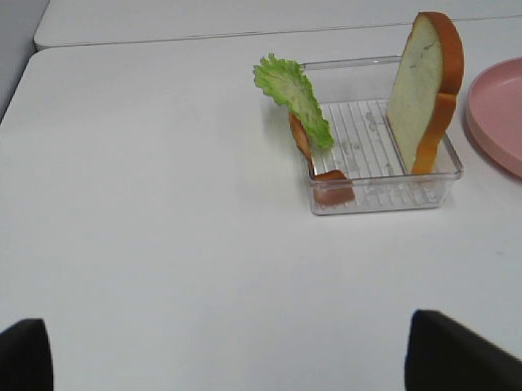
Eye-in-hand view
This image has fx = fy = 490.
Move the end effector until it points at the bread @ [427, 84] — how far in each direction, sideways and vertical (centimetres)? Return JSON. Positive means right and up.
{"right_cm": 18.2, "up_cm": 2.7}
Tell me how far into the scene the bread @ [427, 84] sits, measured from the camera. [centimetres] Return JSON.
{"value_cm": 44.0}
